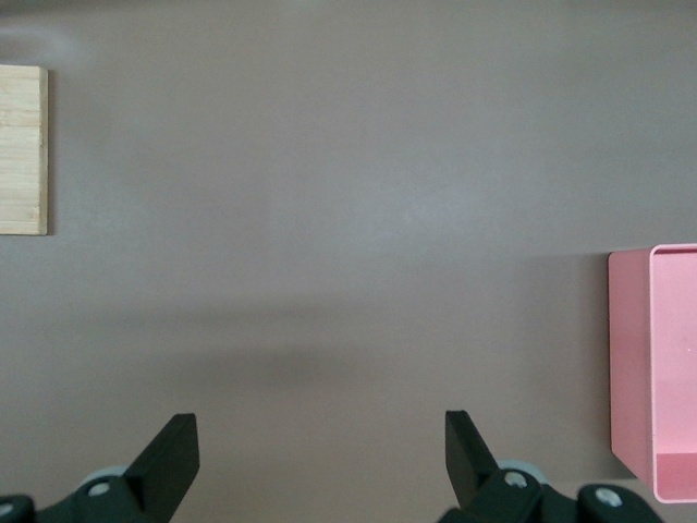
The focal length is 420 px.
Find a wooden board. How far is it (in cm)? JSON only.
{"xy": [23, 84], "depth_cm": 59.3}
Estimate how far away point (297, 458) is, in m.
0.621
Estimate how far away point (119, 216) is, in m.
0.614
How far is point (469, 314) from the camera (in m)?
0.617
